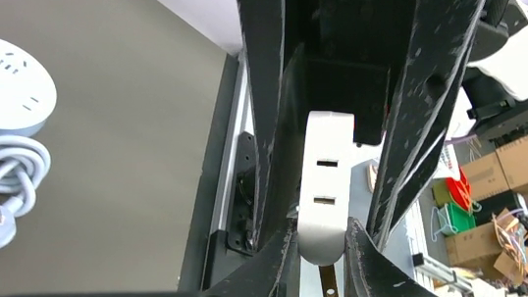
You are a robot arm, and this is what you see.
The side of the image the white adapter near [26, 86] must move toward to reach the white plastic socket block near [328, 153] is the right.
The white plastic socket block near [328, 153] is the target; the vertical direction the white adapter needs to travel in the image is down.
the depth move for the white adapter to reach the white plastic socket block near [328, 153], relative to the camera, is closer
